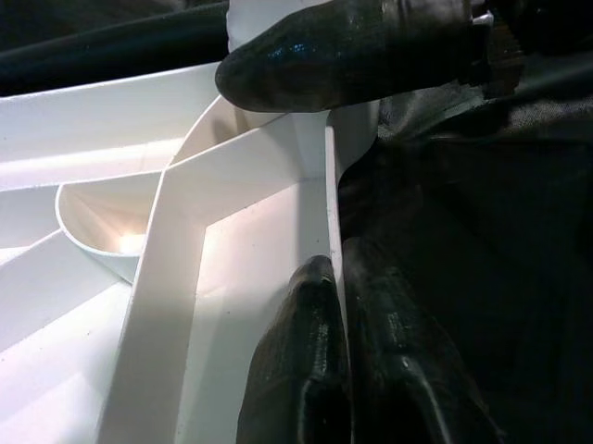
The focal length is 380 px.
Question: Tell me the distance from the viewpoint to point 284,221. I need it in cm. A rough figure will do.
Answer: 15 cm.

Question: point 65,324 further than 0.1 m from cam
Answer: Yes.

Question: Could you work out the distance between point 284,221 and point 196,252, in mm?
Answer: 36 mm.

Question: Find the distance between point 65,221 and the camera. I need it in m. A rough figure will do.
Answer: 0.13 m.

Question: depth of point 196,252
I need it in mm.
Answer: 146 mm.

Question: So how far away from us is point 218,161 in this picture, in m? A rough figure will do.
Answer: 0.14 m.

